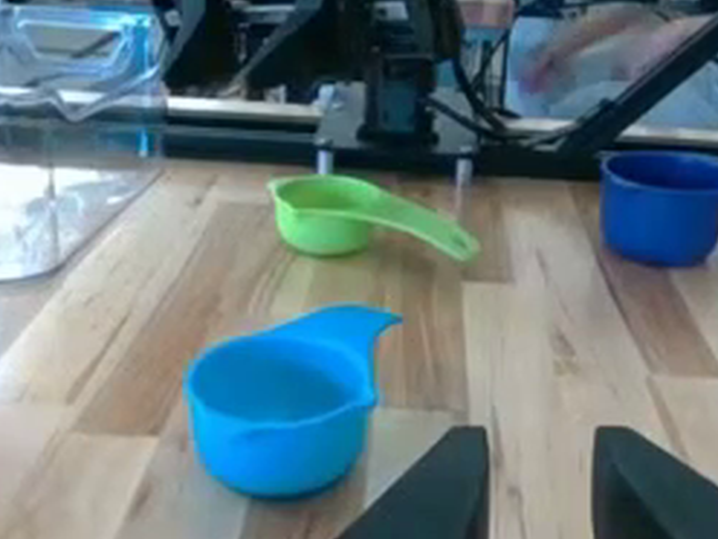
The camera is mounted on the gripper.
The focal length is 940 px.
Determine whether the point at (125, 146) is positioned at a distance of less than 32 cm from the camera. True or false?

false

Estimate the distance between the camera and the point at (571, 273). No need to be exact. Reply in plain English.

Measured from the camera, the point at (571, 273) is 58 cm away.

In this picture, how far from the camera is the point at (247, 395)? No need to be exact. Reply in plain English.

The photo places the point at (247, 395) at a depth of 40 cm.

